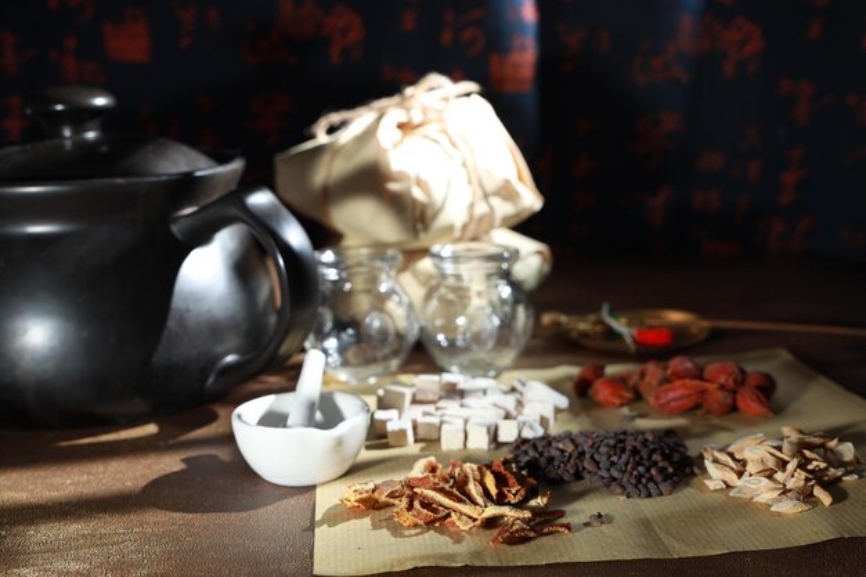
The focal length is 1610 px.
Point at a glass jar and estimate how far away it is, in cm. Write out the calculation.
Location: (363, 313)
Edges: (357, 246), (368, 379)
Span in the image = sqrt((368 - 357)^2 + (379 - 246)^2) = 133 px
True span ≈ 7.2 cm
Depth = focal length * true span / span in the image = 1610 * 7.2 / 133 = 87.2 cm
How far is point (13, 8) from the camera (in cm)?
114.1
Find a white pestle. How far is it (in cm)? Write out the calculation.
Location: (307, 390)
Edges: (299, 425), (317, 349)
Span in the image = sqrt((317 - 299)^2 + (425 - 349)^2) = 78 px
True span ≈ 3.5 cm
Depth = focal length * true span / span in the image = 1610 * 3.5 / 78 = 72.2 cm
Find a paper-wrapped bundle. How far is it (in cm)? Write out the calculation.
Location: (410, 170)
Edges: (277, 173), (526, 165)
Span in the image = sqrt((526 - 277)^2 + (173 - 165)^2) = 249 px
True span ≈ 14.0 cm
Depth = focal length * true span / span in the image = 1610 * 14.0 / 249 = 90.5 cm
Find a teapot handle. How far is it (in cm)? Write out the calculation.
Location: (284, 260)
Edges: (245, 187), (278, 352)
Span in the image = sqrt((278 - 245)^2 + (352 - 187)^2) = 168 px
True span ≈ 8.0 cm
Depth = focal length * true span / span in the image = 1610 * 8.0 / 168 = 76.7 cm
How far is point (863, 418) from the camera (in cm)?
78.8
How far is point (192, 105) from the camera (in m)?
1.19
